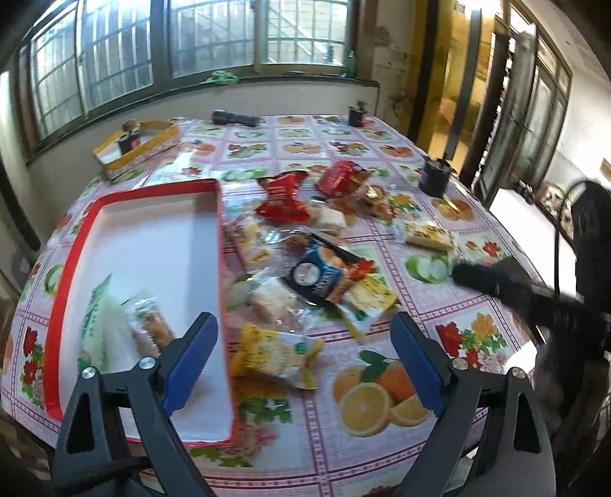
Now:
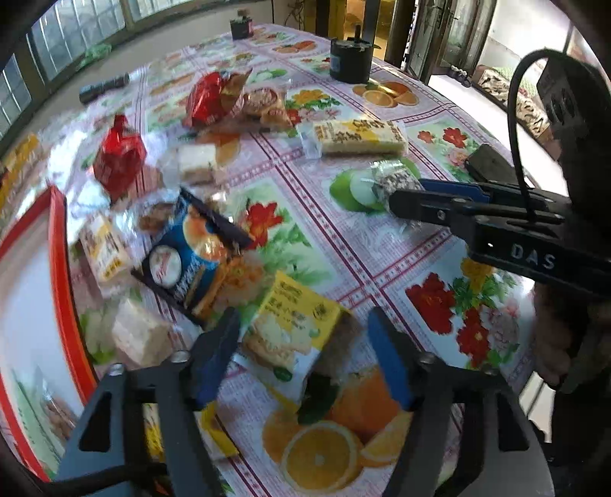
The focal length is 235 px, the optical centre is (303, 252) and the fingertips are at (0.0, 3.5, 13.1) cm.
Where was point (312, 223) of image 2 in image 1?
[392, 278]
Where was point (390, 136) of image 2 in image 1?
[447, 240]
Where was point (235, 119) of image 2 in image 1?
[356, 200]
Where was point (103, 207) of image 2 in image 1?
[251, 213]
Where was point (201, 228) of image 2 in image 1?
[331, 253]
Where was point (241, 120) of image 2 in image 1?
[359, 202]
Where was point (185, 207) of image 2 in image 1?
[318, 243]
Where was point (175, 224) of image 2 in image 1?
[312, 250]
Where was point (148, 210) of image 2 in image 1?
[295, 234]
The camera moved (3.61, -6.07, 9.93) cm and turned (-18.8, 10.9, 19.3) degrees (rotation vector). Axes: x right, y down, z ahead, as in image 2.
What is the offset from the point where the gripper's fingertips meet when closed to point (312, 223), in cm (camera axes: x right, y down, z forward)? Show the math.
Same point in image 1: (392, 278)
Lens distortion: small
With the camera's turn undone = (392, 278) rotated by (18.8, -10.9, -19.3) degrees = (337, 178)
Shift in y = 178 - 223 = -45 px
Pixels from centre = 178 - 252 = -74 px
Depth = (focal length × move down - pixels from centre × move ahead) / shift = (235 × (-6.07) - (-74) × 9.93) / (-45) = (-1426.45 - (-734.82)) / (-45) = -691.63 / (-45) = 15.4 cm
Right of the camera = (x - centre x) × depth / focal length = (312 - 303) × 15.4 / 235 = 0.6 cm
Down from the camera = (y - centre y) × depth / focal length = (223 - 252) × 15.4 / 235 = -1.9 cm
Offset = (right, down, depth) - fingertips = (0.6, -1.9, 15.4) - (0.0, 3.5, 13.1) = (0.6, -5.4, 2.3) cm
Between the fingers? no
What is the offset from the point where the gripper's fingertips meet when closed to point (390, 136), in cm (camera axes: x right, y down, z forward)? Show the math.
Same point in image 1: (447, 240)
Lens distortion: too large to triangulate
Depth ≈ 17.2 cm
Right of the camera ≈ 7.4 cm
Down from the camera ≈ -9.8 cm
Offset = (right, down, depth) - fingertips = (7.4, -9.8, 17.2) - (0.0, 3.5, 13.1) = (7.4, -13.3, 4.1) cm
Between the fingers? no
